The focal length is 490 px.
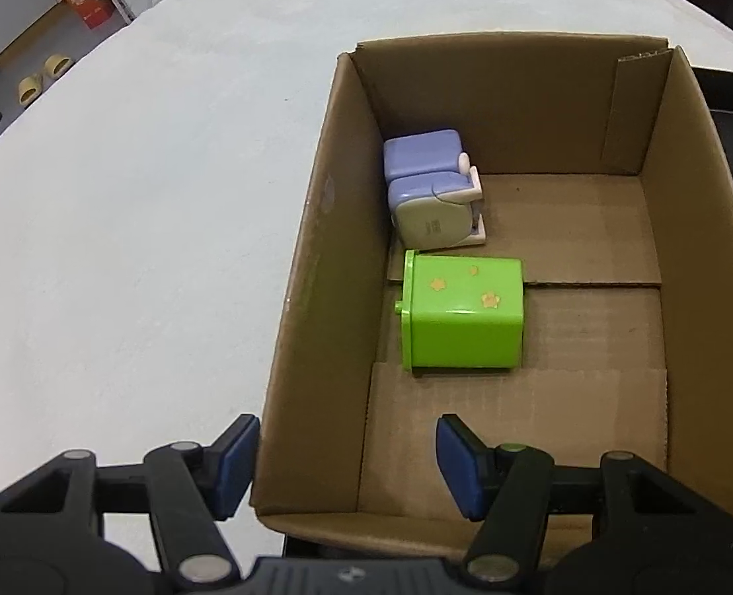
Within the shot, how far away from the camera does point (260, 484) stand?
0.13m

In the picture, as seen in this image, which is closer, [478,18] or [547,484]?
[547,484]

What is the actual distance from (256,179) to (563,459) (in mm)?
240

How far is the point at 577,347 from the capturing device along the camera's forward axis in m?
0.20

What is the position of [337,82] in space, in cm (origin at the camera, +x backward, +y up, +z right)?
(-18.5, 8.6, -1.1)

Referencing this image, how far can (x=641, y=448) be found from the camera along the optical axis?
0.569 feet

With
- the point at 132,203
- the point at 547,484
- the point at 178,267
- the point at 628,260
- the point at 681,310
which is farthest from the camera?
the point at 132,203

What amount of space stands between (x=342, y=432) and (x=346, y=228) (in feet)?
0.26

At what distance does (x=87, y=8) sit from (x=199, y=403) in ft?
6.46

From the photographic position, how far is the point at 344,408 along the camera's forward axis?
188 millimetres

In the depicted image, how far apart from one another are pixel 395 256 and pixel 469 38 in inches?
4.32

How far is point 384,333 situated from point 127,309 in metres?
0.17

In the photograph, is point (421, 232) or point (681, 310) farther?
point (421, 232)

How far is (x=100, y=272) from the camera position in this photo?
31.1 cm

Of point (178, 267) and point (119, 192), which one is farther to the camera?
point (119, 192)

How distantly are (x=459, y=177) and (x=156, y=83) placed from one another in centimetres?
34.0

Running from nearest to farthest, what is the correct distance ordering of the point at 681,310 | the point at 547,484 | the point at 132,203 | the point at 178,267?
1. the point at 547,484
2. the point at 681,310
3. the point at 178,267
4. the point at 132,203

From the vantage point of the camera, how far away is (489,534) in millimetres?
68

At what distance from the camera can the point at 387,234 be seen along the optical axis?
0.790ft

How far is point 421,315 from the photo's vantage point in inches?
7.18

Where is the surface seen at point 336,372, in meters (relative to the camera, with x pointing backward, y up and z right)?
(-0.181, -0.028, -0.011)

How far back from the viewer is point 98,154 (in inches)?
14.85

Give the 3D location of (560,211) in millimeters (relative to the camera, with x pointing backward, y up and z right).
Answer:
(-228, 43, 96)
